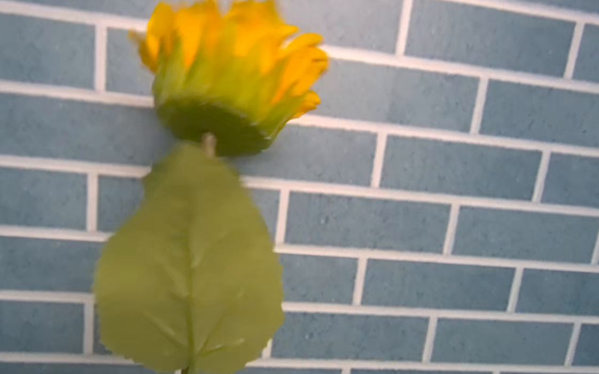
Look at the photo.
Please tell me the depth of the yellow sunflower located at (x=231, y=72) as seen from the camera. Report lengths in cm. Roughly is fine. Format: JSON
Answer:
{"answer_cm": 15}
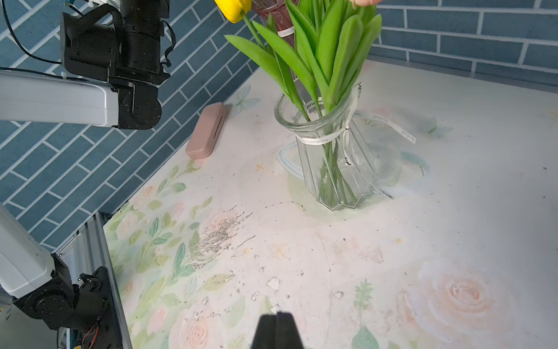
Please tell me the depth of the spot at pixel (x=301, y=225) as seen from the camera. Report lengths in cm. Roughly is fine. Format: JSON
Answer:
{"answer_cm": 43}
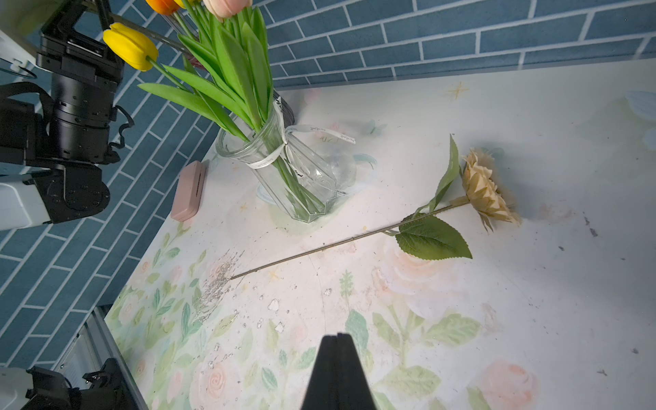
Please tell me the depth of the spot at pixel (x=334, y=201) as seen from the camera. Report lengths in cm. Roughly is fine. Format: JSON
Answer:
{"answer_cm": 40}
